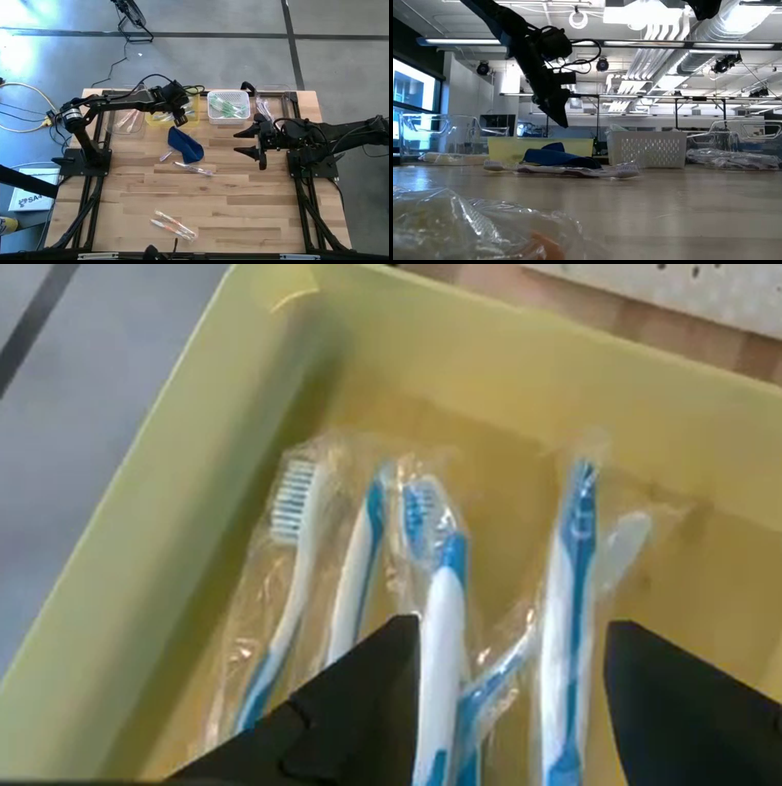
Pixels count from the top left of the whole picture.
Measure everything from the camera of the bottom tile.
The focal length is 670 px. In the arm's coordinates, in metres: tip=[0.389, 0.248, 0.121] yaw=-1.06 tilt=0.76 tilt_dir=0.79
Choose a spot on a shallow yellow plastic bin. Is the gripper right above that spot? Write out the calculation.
Shallow yellow plastic bin: pixel (164, 478)
Going straight down, the gripper lands at: (564, 711)
Error right in the picture ≈ -0.111 m
Error up in the picture ≈ 0.069 m
Picture right, in the arm's axes = (cos(yaw), sin(yaw)) = (cos(-1.06), sin(-1.06)) = (0.489, -0.872)
Picture up, in the arm's axes = (-sin(yaw), cos(yaw)) = (0.872, 0.489)
Move = error right × picture right + error up × picture up = -0.111 × (0.489, -0.872) + 0.069 × (0.872, 0.489) = (0.006, 0.131) m
Target = tip + move = (0.389, 0.248) + (0.006, 0.131) = (0.395, 0.379) m
Length of the move = √(0.006² + 0.131²) = 0.131 m
Lined up (within 0.02 m)? 0.131 ≥ 0.02, so no
